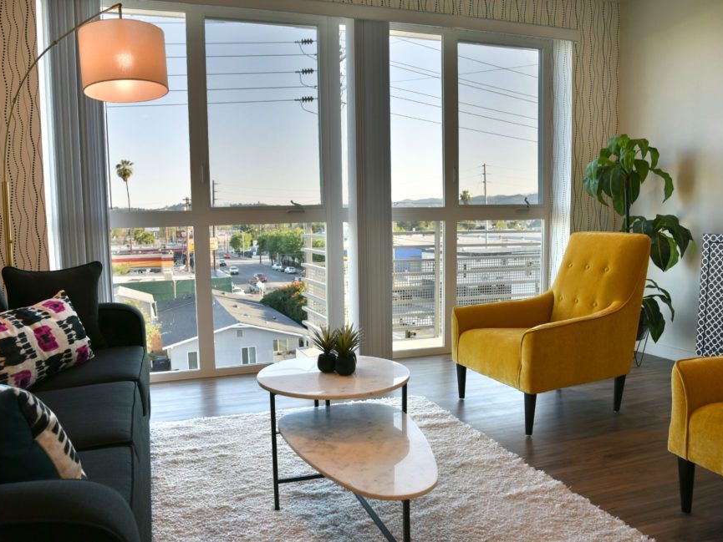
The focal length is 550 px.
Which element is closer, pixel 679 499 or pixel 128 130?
pixel 679 499

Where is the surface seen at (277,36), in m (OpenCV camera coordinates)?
(-0.60, -1.66, 3.89)

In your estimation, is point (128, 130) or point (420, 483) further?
point (128, 130)

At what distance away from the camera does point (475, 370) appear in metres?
3.16

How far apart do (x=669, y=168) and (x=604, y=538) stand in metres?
3.36

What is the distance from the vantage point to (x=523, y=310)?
346cm

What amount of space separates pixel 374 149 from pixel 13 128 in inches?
91.0

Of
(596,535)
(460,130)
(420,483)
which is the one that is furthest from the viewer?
(460,130)

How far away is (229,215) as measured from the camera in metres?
3.85

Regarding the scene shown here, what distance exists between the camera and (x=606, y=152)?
4202mm

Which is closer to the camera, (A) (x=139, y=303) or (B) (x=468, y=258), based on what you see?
(A) (x=139, y=303)

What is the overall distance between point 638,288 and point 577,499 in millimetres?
1340

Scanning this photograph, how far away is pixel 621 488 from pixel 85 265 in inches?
104

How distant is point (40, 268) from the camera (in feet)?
10.8

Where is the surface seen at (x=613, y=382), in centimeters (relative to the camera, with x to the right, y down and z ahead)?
(152, 67, 341)

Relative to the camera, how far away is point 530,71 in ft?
15.4

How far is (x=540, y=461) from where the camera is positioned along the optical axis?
2.53m

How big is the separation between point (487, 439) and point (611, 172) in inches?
97.0

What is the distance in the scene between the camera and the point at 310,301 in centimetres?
412

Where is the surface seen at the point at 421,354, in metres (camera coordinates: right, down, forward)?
(0.48, 0.66, 4.43)

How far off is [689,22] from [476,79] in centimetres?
155

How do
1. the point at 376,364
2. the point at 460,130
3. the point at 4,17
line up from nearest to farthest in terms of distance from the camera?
1. the point at 376,364
2. the point at 4,17
3. the point at 460,130

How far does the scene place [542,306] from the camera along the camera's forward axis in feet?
11.6
